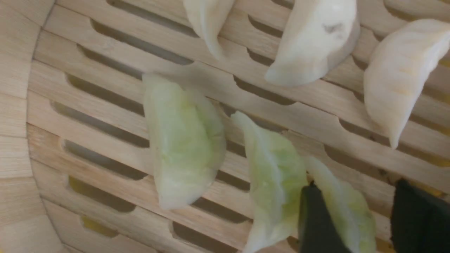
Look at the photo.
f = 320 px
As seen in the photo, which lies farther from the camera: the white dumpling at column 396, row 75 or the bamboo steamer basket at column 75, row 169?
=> the bamboo steamer basket
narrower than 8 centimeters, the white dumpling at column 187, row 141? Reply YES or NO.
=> YES
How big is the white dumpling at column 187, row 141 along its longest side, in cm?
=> 4.8 centimeters
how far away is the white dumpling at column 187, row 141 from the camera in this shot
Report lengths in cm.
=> 12.0 centimeters
